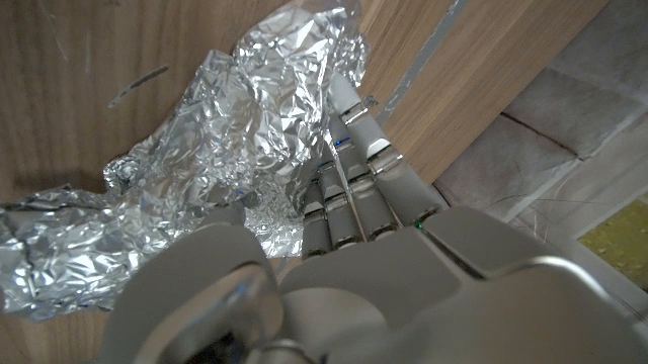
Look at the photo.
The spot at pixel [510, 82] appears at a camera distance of 22.9 centimetres.
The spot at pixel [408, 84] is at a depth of 17.0 centimetres.
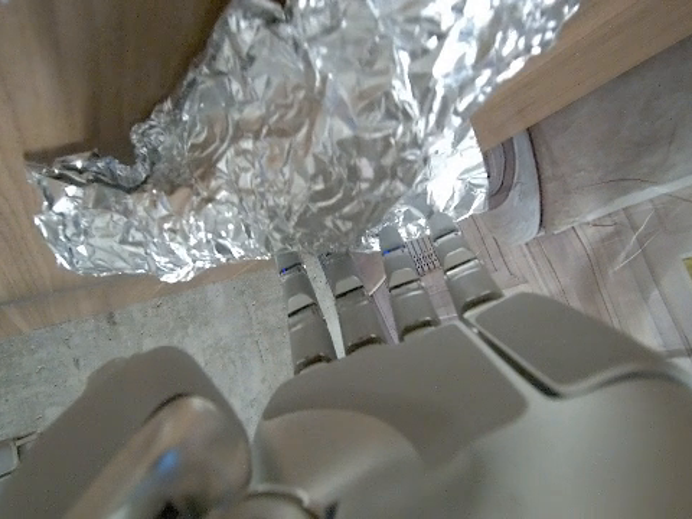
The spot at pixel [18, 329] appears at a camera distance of 42.2 centimetres.
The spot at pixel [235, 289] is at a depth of 70.3 centimetres.
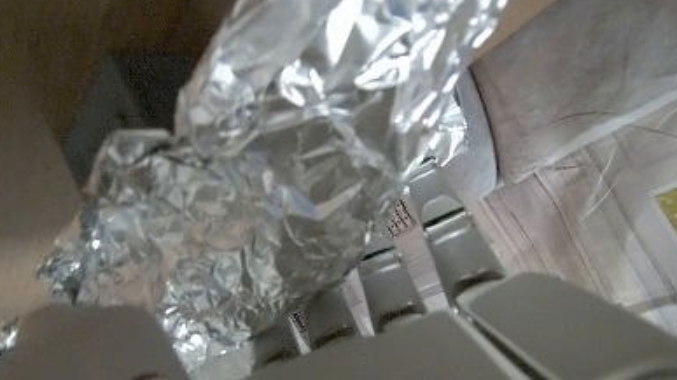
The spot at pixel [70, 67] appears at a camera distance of 11.2 centimetres.
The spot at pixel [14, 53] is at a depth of 9.6 centimetres.
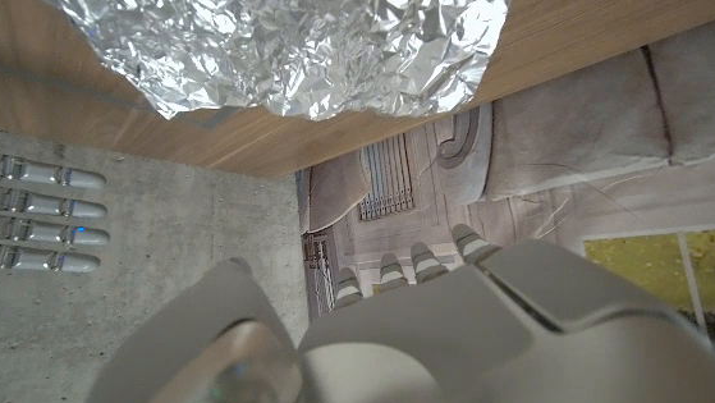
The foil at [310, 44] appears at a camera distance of 17.3 centimetres.
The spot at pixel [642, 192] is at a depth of 30.5 centimetres.
